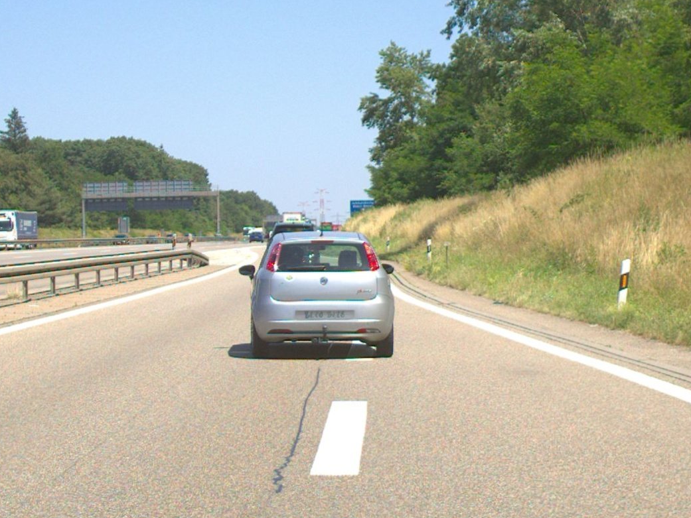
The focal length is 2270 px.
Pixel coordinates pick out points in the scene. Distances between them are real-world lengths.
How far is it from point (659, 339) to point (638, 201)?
2265 cm

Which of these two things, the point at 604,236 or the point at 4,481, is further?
the point at 604,236

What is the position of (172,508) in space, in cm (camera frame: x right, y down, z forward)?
(-95, 137, 1252)

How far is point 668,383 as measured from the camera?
22.6m

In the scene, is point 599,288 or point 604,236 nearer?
point 599,288

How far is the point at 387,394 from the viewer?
21.0m

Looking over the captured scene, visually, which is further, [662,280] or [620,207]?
[620,207]

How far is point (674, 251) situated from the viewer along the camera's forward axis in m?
42.7

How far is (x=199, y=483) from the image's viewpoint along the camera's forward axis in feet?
45.2

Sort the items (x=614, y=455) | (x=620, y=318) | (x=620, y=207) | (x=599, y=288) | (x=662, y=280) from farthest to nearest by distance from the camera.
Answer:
(x=620, y=207)
(x=599, y=288)
(x=662, y=280)
(x=620, y=318)
(x=614, y=455)

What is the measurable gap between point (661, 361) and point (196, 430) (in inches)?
407

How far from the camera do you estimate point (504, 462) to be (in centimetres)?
1502

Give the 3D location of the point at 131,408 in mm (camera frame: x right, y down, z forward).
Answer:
(-1823, 1271, 19332)

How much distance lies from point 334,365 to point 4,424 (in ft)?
27.1

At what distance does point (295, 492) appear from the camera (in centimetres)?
1335

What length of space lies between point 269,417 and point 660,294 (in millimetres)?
19775

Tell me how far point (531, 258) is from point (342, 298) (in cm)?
3245

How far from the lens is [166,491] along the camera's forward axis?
13481 millimetres

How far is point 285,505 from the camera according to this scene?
12.7 meters

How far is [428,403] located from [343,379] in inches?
130

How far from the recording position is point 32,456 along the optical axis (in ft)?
49.8

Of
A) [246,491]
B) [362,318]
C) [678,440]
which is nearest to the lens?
[246,491]

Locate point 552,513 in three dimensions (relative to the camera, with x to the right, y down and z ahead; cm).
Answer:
(111, 136, 1229)
